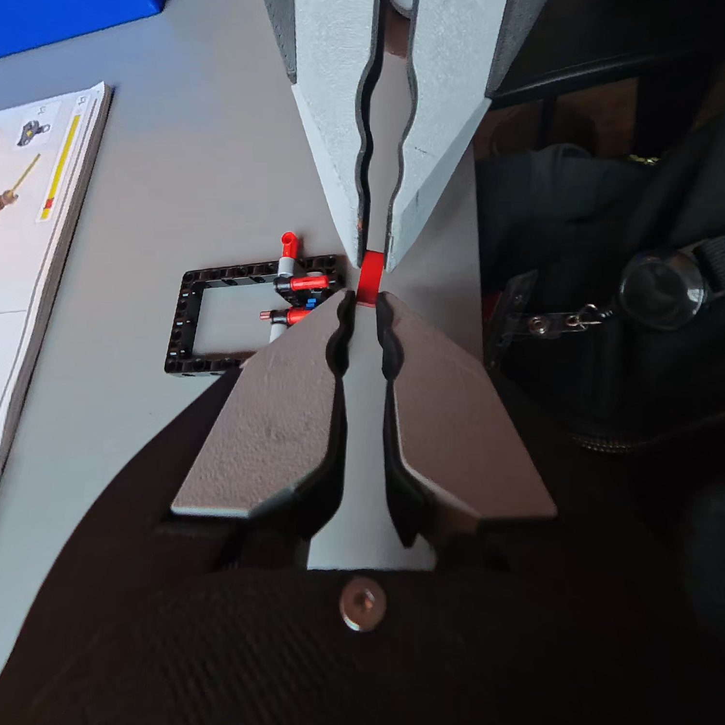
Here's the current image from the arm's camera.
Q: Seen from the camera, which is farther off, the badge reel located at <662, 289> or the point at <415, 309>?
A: The point at <415, 309>
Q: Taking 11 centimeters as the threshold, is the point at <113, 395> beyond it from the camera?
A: Yes
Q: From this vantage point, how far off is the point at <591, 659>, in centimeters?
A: 4.8 centimeters
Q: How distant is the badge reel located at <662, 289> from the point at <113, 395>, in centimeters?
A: 24.6 centimeters
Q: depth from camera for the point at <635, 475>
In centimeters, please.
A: 14.6 centimeters
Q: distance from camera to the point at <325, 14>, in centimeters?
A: 10.8 centimeters
